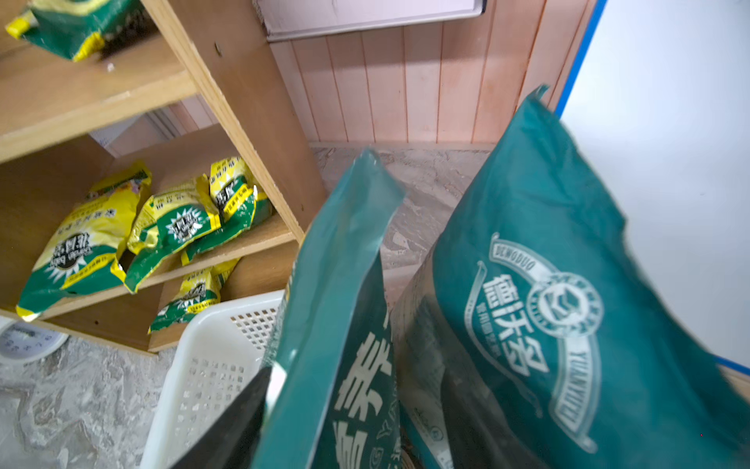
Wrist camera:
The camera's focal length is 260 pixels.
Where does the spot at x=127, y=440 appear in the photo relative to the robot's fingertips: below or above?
below
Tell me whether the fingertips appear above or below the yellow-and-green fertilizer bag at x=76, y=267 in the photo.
below
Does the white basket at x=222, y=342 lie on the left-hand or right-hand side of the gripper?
left
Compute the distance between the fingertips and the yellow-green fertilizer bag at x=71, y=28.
29.7 centimeters
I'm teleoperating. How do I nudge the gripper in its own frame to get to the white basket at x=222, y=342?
18.0 centimeters to the left, 18.1 centimeters down and 17.8 centimeters forward
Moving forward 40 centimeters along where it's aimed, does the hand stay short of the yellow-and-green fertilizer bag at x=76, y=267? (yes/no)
no
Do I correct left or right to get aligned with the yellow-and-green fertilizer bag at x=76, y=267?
left
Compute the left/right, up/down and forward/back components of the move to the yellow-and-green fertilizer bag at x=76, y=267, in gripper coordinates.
30.5 centimeters to the left, 6.9 centimeters down and 16.8 centimeters forward
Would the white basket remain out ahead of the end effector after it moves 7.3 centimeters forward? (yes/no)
yes
